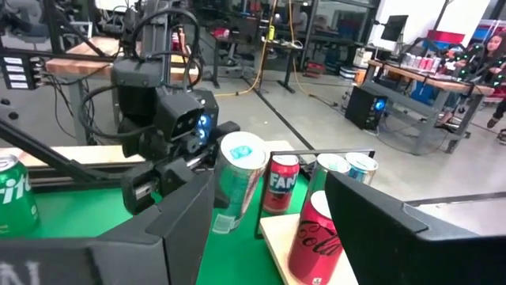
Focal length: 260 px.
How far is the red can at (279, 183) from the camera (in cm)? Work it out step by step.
Physical size ≈ 5.1 cm
Edges: (269, 181), (294, 186)
Apparent size = √((294 - 269)² + (186 - 181)²) = 25 px
Depth = focal length × physical size / apparent size = 260 × 5.1 / 25 = 53.0 cm
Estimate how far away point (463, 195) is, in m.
2.308
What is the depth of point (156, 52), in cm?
36.0
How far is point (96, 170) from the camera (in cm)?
52.8
